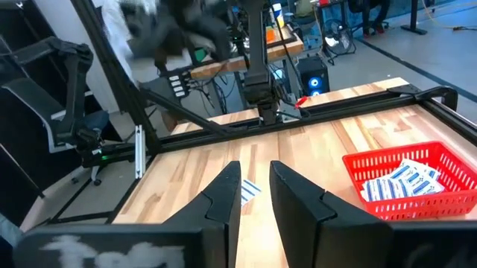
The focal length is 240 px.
**Question:** Would you say the red basket @ (371, 164) is less than 30 cm from the gripper's fingertips?
A) No B) Yes
**Answer:** A) No

